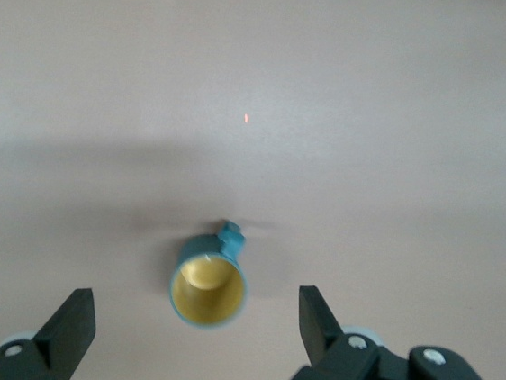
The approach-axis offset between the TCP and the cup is 279 mm.
